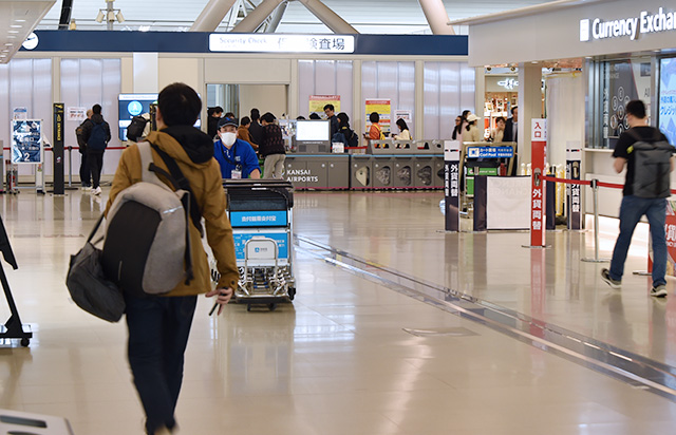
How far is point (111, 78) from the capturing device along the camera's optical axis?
917 inches

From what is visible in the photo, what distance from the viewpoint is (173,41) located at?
912 inches

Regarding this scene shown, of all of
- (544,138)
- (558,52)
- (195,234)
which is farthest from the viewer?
(558,52)

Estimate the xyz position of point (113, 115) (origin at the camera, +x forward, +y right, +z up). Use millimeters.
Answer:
(23469, -5211, 2366)

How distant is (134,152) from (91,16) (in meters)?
36.1

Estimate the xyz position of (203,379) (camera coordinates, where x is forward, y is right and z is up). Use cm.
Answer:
(525, -70, -84)

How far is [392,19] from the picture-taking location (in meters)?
39.1

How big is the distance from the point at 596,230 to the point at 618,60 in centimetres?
466

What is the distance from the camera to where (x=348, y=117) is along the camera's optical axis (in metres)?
23.2

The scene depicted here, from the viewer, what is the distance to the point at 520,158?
15781mm

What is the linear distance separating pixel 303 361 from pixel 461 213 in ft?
32.8

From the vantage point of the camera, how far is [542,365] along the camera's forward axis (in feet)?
18.5

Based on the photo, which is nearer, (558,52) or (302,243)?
(302,243)

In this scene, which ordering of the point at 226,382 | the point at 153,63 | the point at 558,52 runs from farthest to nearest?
the point at 153,63
the point at 558,52
the point at 226,382

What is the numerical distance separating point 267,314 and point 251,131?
1188cm

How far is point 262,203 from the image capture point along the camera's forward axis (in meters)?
7.52

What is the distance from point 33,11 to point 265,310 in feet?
10.1

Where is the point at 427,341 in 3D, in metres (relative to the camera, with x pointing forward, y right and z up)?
(6.29, 0.56, -0.77)

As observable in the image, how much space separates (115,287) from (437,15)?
23343 mm

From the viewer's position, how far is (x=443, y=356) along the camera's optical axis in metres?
5.85

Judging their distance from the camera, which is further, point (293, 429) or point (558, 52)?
point (558, 52)

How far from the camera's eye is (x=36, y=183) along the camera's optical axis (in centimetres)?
1956

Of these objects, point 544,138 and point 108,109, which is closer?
point 544,138
